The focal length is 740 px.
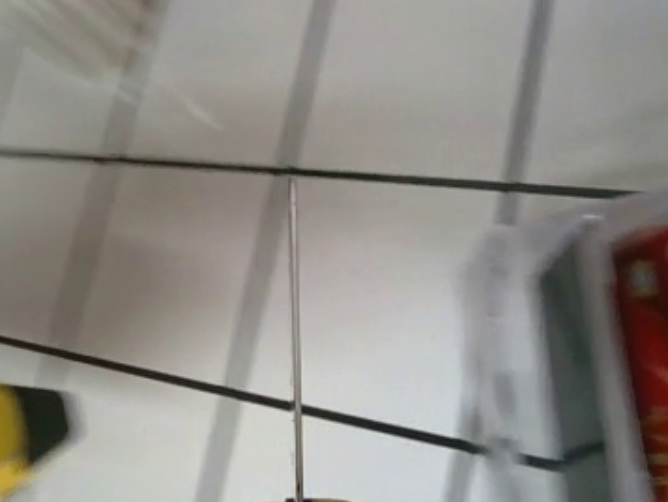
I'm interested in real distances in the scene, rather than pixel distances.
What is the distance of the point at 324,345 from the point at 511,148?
10.7 centimetres

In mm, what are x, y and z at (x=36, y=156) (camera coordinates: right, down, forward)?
(-160, -51, 390)

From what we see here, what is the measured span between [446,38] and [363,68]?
0.04 m

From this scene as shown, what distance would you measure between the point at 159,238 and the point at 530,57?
181mm

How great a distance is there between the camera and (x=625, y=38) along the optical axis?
11.48 inches

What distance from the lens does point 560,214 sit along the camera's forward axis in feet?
0.92

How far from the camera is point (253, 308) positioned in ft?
1.04

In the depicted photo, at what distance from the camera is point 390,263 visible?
0.30 metres

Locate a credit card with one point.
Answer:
(294, 341)

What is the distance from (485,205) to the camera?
0.961ft

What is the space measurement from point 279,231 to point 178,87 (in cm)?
10.0

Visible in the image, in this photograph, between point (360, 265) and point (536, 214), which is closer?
point (536, 214)

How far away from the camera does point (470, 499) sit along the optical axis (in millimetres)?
265

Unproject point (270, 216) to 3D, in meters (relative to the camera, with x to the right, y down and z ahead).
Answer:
(-0.028, -0.015, 0.326)

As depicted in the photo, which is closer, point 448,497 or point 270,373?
point 448,497

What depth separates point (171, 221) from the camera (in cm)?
34.5

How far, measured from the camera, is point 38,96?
1.313 ft
